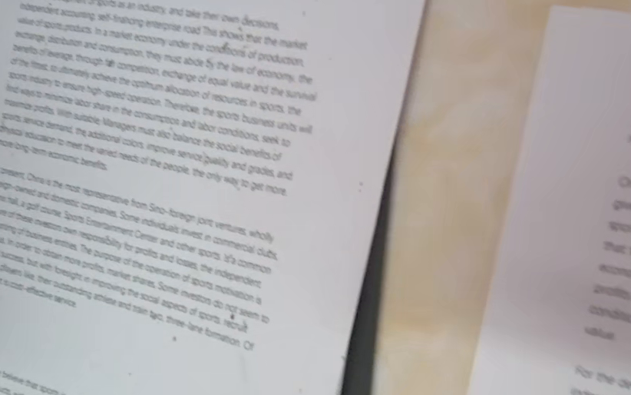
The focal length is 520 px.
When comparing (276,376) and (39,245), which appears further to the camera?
(39,245)

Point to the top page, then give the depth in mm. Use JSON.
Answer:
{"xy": [140, 233], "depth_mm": 220}

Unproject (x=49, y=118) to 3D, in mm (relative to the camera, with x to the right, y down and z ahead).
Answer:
(-111, -28, 246)

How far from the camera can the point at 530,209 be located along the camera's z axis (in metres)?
0.16

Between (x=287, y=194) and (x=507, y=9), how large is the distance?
3.74 inches

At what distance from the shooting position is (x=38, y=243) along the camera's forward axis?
24.0cm

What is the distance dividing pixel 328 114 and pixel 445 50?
0.150ft

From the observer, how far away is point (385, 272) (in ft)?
0.59

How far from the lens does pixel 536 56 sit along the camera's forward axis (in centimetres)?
17.0

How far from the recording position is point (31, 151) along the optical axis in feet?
0.81

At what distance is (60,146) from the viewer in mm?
242

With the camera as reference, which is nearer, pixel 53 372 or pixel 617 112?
pixel 617 112

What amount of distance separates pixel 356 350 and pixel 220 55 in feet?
0.39

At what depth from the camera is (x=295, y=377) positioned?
185mm

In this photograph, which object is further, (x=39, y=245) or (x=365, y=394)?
(x=39, y=245)

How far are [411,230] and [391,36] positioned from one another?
0.06m

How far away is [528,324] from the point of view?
158 mm

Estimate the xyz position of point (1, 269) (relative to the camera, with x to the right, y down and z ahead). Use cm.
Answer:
(-13.7, 3.2, 24.7)
